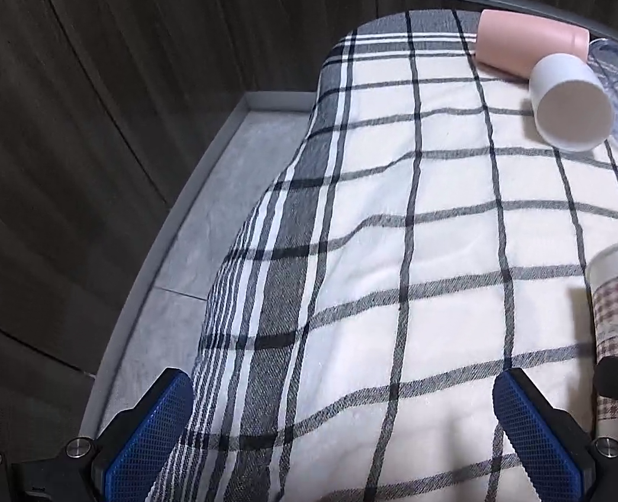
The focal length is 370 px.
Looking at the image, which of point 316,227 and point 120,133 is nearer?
point 316,227

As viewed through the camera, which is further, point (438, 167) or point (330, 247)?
point (438, 167)

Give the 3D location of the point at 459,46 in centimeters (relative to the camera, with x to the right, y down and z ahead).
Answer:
(15.9, -22.9, 33.2)

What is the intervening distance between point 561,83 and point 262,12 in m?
0.804

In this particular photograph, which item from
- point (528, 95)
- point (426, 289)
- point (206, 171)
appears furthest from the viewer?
point (206, 171)

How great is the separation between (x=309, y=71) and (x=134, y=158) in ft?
1.712

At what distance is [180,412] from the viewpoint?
0.095 metres

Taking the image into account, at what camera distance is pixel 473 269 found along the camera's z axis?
0.635ft

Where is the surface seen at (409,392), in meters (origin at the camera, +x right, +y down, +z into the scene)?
(0.049, 0.069, 0.164)

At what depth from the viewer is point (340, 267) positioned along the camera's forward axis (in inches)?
7.98

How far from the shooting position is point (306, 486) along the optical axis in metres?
0.143

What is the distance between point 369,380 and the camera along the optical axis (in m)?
0.170

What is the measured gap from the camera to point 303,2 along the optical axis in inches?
28.40

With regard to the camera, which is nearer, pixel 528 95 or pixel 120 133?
pixel 528 95

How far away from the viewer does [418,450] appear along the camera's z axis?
0.148 meters

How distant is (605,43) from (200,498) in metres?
0.497

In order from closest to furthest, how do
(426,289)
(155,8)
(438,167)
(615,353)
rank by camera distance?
(615,353) < (426,289) < (438,167) < (155,8)

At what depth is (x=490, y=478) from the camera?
13.3 cm

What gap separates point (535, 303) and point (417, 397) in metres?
0.088

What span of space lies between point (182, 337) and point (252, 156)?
52.5 centimetres

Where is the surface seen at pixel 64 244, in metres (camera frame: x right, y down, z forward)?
(-0.413, -0.016, 0.515)

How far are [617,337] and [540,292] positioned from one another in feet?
0.195

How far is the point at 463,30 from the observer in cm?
35.5
